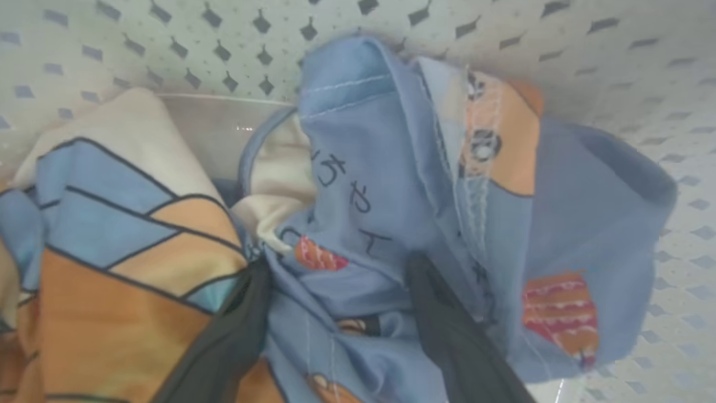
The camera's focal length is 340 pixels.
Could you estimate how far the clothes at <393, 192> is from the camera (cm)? 10.4cm
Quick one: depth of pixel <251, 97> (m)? 0.128m
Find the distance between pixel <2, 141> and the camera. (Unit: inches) 4.1in
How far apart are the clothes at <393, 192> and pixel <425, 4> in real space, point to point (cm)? 5.0cm
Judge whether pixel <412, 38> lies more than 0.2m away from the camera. no
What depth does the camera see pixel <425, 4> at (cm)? 7.9cm
